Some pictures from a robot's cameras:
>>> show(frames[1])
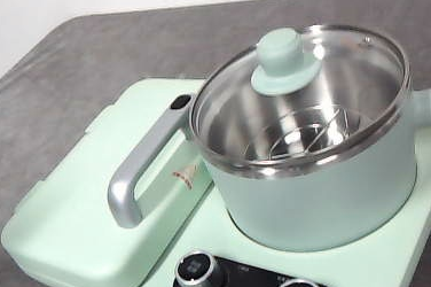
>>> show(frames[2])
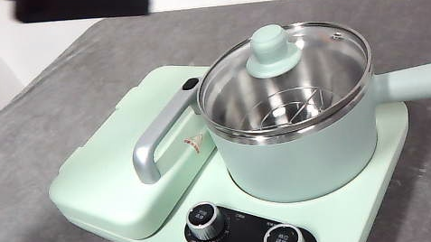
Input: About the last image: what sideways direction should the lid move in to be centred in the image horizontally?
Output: left
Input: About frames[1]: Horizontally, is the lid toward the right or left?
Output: right
